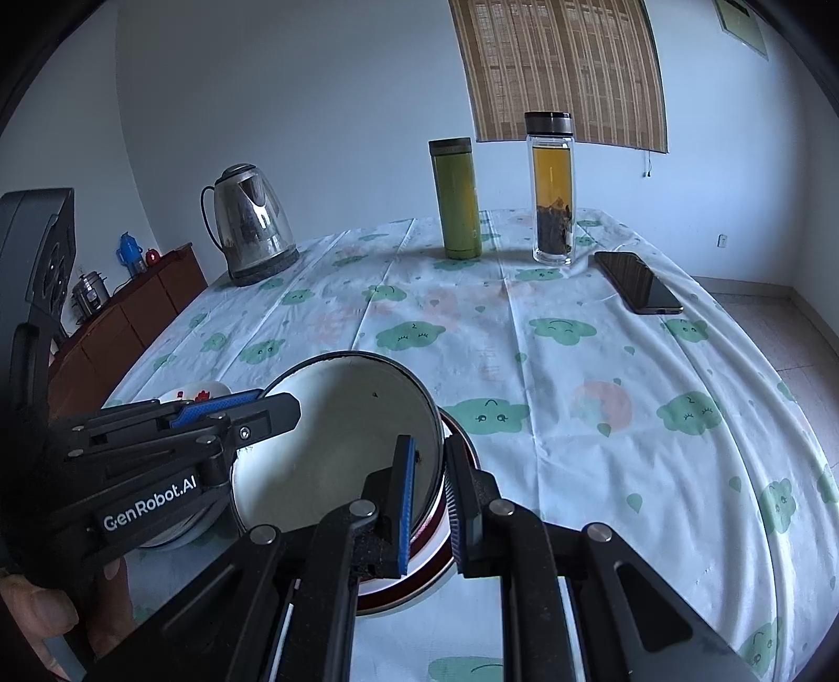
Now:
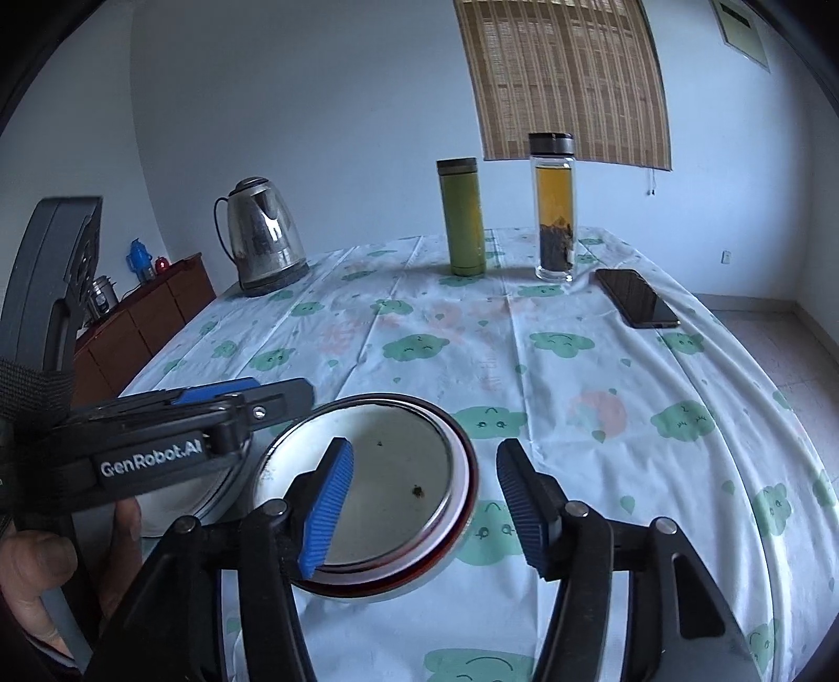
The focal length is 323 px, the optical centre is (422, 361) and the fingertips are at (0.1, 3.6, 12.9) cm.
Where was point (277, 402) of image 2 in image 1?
[262, 420]
